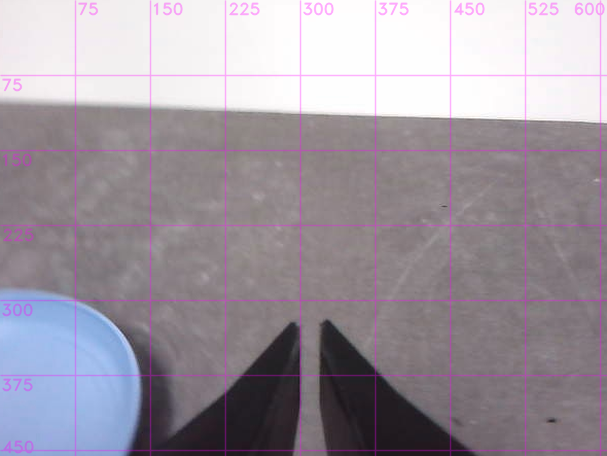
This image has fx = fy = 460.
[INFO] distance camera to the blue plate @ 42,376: 263 mm
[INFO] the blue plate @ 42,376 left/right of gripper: left
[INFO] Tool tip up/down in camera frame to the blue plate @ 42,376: down
